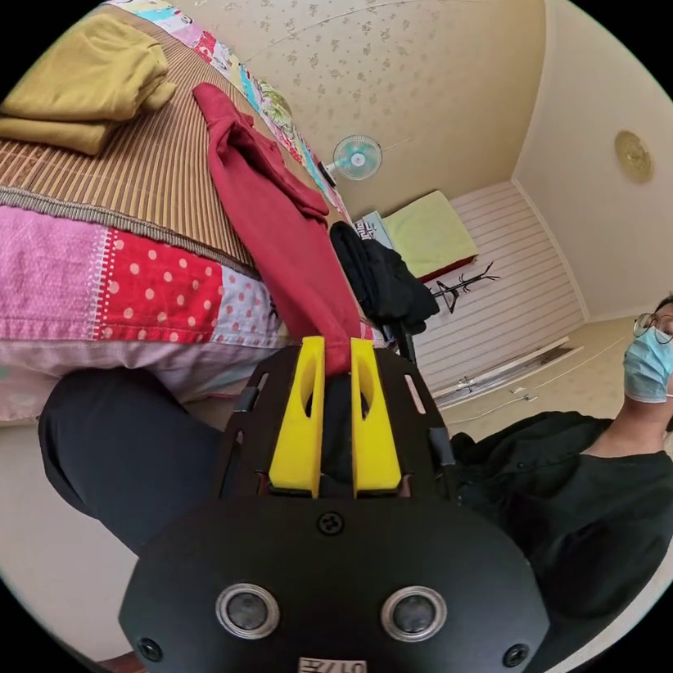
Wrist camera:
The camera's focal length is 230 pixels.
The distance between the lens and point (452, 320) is 3.02 m.
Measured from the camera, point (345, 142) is 1.83 m away.
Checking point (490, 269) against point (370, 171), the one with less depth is point (370, 171).
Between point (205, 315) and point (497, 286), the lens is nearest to point (205, 315).
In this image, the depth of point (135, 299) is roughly 0.18 m.
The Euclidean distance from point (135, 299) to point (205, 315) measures 0.10 m.
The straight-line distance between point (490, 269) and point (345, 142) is 2.49 m.
